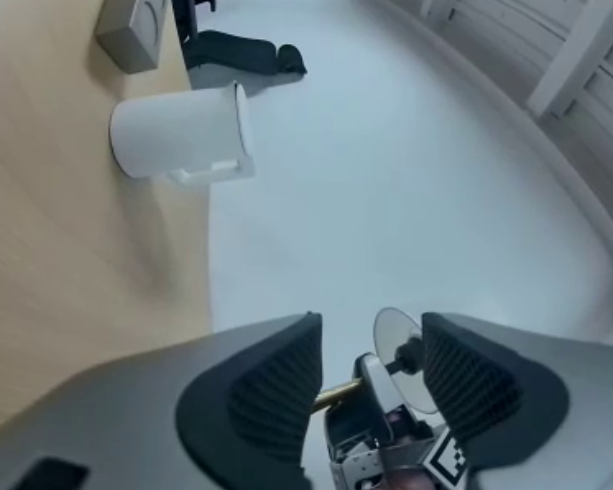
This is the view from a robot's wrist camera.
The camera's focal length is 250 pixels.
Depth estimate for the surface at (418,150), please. 113.9 cm.
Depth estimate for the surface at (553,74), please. 84.7 cm.
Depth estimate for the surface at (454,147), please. 115.3 cm.
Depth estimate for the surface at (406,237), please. 93.8 cm.
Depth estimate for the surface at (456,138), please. 118.2 cm.
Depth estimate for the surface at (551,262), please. 84.5 cm.
